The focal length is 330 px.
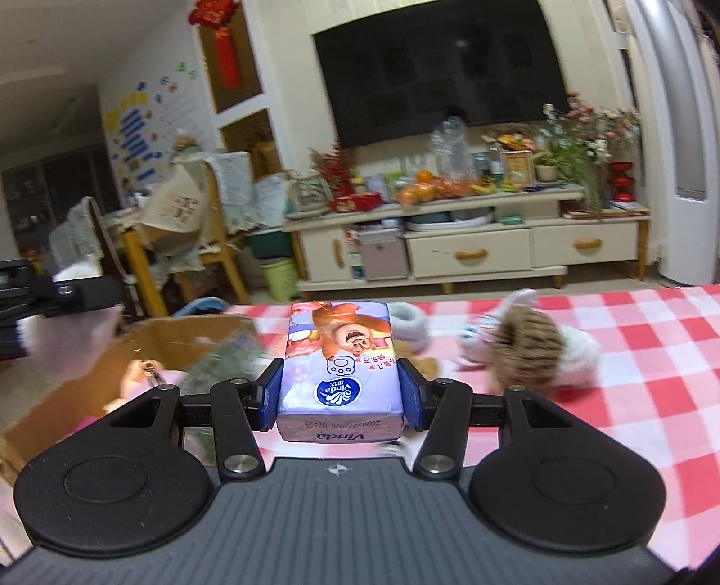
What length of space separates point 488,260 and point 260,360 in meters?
1.122

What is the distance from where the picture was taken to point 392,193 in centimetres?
145.2

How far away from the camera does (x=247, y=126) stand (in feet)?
5.784

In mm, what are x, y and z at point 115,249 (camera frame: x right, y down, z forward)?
(-1220, -185, 1491)

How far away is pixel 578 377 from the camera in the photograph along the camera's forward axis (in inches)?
8.89

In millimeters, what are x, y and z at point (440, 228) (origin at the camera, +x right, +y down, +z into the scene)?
(372, -221, 1298)

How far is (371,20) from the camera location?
121.6 cm

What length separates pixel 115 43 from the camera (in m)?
1.560

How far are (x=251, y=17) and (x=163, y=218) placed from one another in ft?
4.101

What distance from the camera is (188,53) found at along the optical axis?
1.677 meters

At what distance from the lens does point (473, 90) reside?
3.932ft

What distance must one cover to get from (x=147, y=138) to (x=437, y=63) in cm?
216.0

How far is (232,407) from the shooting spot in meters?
0.078

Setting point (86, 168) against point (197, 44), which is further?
point (86, 168)

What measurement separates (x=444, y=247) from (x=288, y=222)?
76.4cm

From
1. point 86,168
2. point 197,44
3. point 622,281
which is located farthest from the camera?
point 86,168

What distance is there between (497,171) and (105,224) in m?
1.880

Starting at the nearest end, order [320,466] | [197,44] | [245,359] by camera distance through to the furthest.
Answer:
[320,466], [245,359], [197,44]

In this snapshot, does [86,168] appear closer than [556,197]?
No

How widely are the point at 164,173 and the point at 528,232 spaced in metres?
2.399

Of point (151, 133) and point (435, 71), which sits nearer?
point (435, 71)

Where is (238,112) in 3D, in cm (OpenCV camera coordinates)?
(-63.0, -100.5, 173.9)

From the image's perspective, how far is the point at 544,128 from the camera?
1164mm
